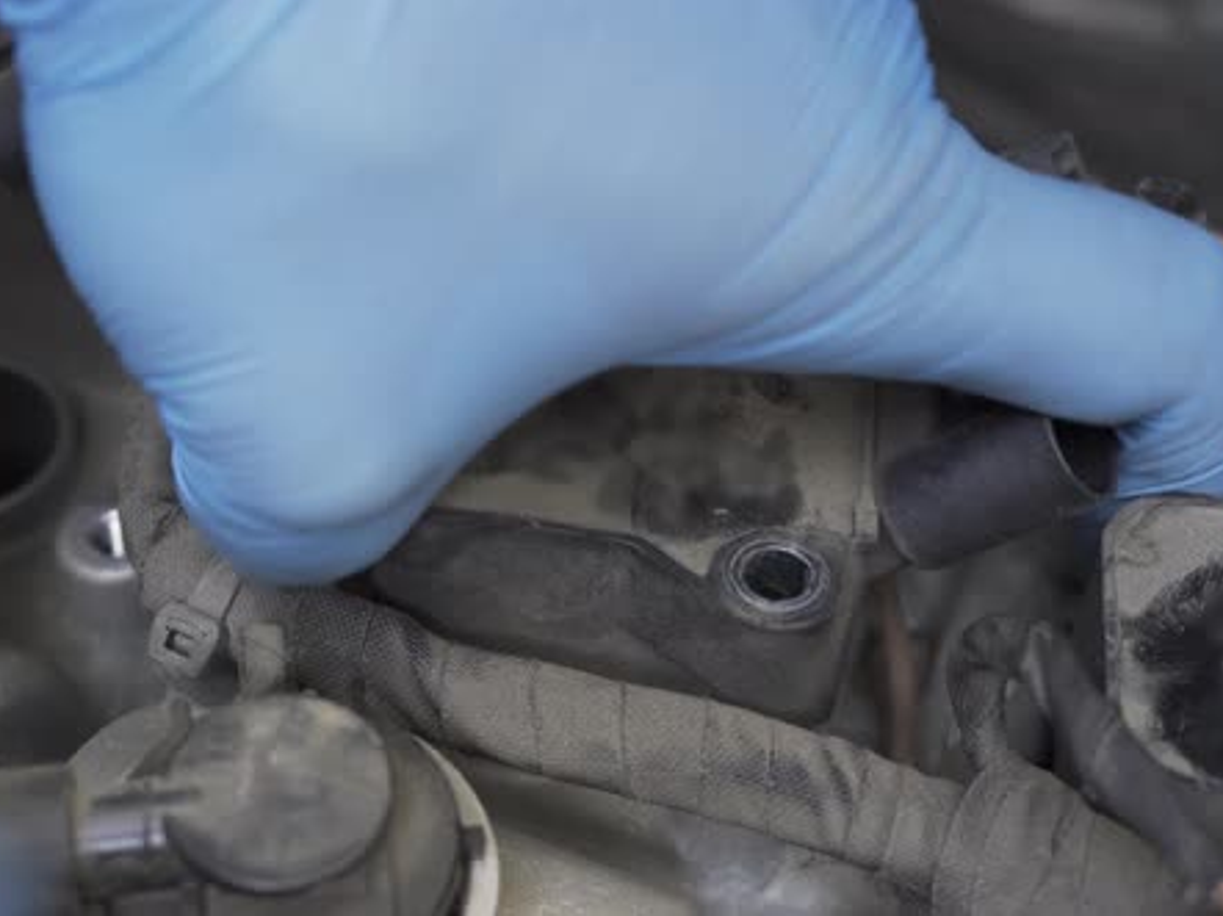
Q: What would the black rubber hose at (994,485) measure tip to tip? A rough figure will do. Say it as you would aloud.
A: one inch
